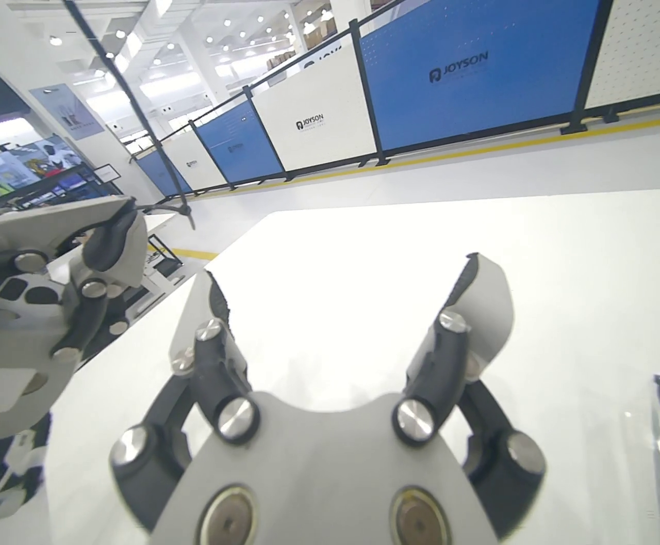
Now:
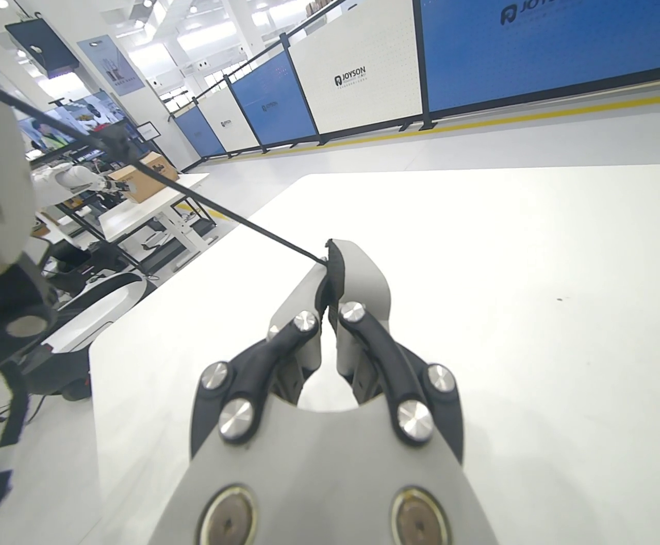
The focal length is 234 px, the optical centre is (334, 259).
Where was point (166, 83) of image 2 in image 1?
[127, 127]
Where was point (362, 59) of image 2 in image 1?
[320, 108]
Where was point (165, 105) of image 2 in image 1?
[126, 147]
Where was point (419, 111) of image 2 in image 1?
[374, 150]
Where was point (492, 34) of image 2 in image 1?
[425, 89]
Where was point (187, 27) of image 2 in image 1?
[150, 77]
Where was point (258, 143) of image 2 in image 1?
[225, 181]
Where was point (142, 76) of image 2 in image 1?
[101, 120]
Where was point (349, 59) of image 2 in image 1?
[308, 108]
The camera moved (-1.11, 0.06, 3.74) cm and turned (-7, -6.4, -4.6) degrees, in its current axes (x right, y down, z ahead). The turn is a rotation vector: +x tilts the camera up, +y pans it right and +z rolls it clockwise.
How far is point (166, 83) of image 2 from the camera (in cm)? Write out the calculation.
Match in image 1: (127, 127)
Lens distortion: small
With the camera's turn undone = (127, 127) rotated by (7, 6.4, 4.6) degrees = (167, 85)
Parallax in y = 85 − 83 = 2 px, too small to triangulate
Depth by eye ≈ 427.5 cm
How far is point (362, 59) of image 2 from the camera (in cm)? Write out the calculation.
Match in image 1: (320, 108)
Lens distortion: small
With the camera's turn undone = (320, 108) rotated by (7, 6.4, 4.6) degrees = (361, 64)
Parallax in y = 64 − 59 = 5 px, too small to triangulate
Depth by eye ≈ 212.4 cm
